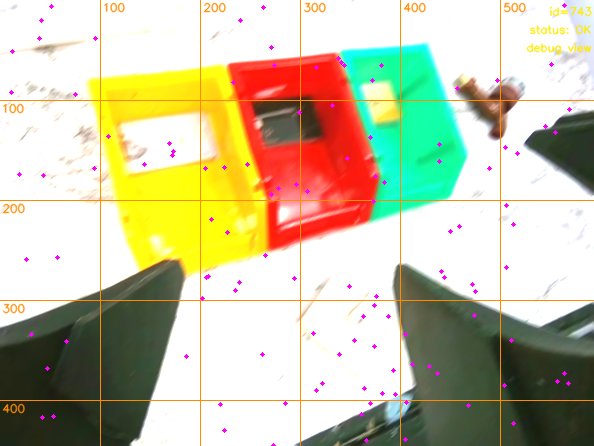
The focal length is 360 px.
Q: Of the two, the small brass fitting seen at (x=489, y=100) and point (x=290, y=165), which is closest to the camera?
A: point (x=290, y=165)
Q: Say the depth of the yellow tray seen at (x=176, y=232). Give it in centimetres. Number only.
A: 37.3
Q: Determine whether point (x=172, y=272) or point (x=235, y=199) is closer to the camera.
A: point (x=172, y=272)
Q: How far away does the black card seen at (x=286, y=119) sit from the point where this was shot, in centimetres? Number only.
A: 41.8
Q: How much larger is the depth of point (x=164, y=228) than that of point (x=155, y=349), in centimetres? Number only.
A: 24.7
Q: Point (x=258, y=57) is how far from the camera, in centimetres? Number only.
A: 43.8
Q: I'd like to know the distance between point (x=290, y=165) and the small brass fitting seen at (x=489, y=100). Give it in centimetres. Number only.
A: 31.3
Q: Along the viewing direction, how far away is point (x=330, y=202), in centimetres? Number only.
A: 42.9
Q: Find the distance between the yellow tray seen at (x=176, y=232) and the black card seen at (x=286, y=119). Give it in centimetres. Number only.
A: 17.6
